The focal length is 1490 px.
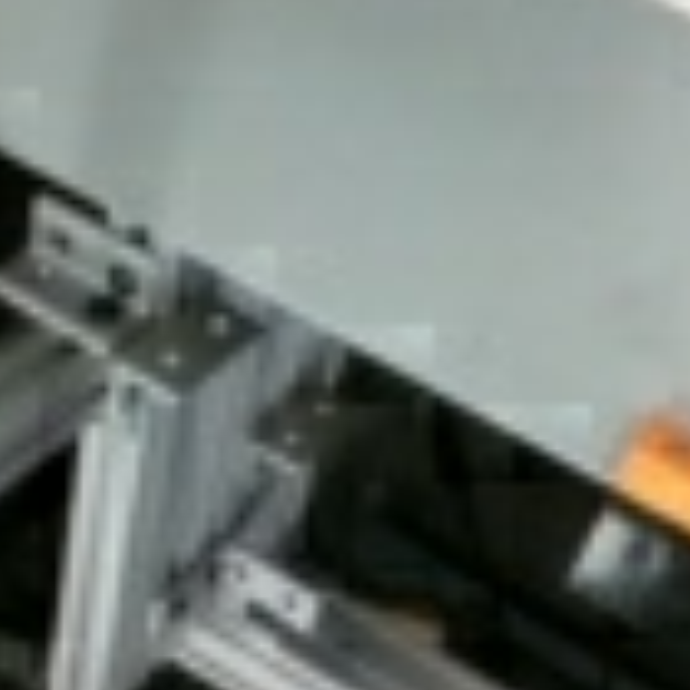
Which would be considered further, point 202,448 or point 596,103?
point 202,448

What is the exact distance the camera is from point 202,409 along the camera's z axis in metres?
0.542

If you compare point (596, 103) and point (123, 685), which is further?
point (123, 685)

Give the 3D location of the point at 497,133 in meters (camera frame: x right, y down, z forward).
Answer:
(0.036, -0.050, 0.350)

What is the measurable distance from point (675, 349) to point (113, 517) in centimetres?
25.5

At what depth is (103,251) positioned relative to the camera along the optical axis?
0.474 meters

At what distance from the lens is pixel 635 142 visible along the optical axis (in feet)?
1.089

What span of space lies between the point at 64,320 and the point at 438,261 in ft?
0.473

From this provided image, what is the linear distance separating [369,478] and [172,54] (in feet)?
3.013

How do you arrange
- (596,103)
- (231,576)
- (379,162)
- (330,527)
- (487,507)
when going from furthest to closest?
(330,527)
(487,507)
(231,576)
(379,162)
(596,103)

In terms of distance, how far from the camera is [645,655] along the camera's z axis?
3.976 feet

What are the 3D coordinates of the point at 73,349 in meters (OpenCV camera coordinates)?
(-0.083, 0.002, 0.468)

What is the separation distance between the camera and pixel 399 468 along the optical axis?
1.274 metres

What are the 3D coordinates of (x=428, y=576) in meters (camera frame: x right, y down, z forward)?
(0.073, 0.201, 1.284)

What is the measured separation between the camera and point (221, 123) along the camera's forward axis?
39.5cm

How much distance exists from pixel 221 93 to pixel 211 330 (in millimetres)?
110

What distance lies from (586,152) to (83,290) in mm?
199

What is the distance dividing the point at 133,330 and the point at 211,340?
0.025 metres

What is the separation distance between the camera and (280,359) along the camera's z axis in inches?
23.18

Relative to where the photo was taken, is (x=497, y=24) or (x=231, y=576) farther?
(x=231, y=576)

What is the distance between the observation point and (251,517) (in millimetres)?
649

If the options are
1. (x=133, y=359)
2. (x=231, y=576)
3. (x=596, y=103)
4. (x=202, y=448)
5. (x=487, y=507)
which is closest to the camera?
(x=596, y=103)

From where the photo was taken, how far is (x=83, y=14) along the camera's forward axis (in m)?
0.405
